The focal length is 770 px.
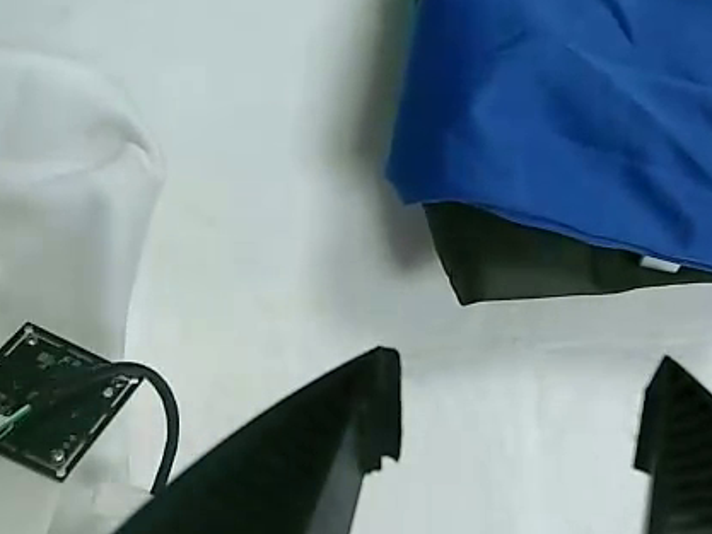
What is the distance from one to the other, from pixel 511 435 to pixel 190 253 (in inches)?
5.91

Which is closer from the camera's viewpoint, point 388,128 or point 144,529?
point 144,529

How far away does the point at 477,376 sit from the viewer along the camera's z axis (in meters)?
0.309

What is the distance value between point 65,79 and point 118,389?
138 mm

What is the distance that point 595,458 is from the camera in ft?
0.989

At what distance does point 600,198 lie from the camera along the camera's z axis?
240 millimetres

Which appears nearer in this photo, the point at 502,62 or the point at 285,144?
the point at 502,62

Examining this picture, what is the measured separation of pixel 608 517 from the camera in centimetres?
29.8

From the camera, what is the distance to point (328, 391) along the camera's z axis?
0.407 ft

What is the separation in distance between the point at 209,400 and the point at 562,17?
19.7 cm

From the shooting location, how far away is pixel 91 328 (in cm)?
32.3

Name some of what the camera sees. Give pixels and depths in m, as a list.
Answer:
- folded blue shirt (647, 60): 0.248 m

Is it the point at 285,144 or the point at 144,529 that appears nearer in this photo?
the point at 144,529

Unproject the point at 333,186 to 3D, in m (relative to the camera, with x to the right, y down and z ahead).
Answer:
(-0.009, -0.034, 0.324)

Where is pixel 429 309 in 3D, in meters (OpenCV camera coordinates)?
(0.030, 0.018, 0.314)

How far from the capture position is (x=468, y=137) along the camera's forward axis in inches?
9.51

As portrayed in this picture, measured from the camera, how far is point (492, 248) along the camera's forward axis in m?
0.258

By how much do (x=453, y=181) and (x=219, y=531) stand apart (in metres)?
0.165
